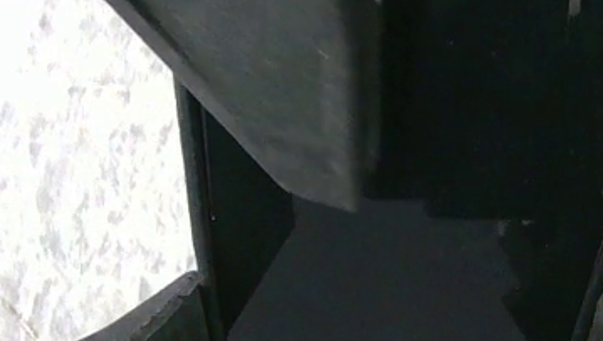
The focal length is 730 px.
Please tell me the depth of pixel column 575, row 66 as seen from the camera. A rough figure will do. Don't use digits.
=> Ten centimetres
depth from camera for pixel column 546, row 41
A rough figure will do. Don't use digits.
=> Ten centimetres
Need the camera-distance difference: pixel column 249, row 338 minus pixel column 412, row 20. A rough figure will do. Don't use digits.
=> Four centimetres
What is the distance between the camera and pixel column 548, row 296? A rough figure will do. Don't use digits.
=> Thirteen centimetres
Camera-to-pixel column 162, row 296 range? A rough figure will do. Don't use digits.
=> Fourteen centimetres
